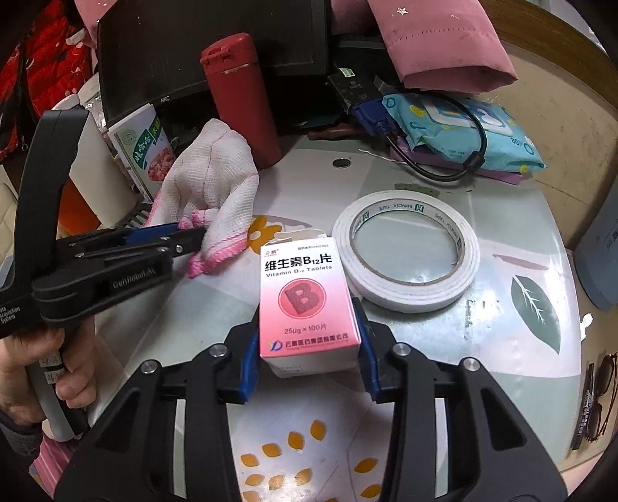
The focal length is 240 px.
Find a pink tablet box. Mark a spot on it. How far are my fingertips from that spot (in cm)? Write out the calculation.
Where the fingertips would meet: at (311, 313), depth: about 12.9 cm
Pink tablet box: at (308, 321), depth: about 8.7 cm
Ahead = object depth - fingertip depth = 8.7 - 12.9 = -4.2 cm
Right of the fingertips: about -0.2 cm
Down from the fingertips: about -0.9 cm
Distance = sqrt(ahead^2 + right^2 + down^2) = sqrt((-4.2)^2 + (-0.2)^2 + (-0.9)^2) = 4.3 cm
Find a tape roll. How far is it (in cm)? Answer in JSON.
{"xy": [391, 293], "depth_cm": 12.2}
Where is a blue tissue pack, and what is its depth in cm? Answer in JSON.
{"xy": [430, 121], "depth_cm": 17.5}
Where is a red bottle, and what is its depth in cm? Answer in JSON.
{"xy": [230, 65], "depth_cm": 16.4}
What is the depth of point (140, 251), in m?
0.107
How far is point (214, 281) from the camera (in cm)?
16.3
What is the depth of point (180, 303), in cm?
15.4
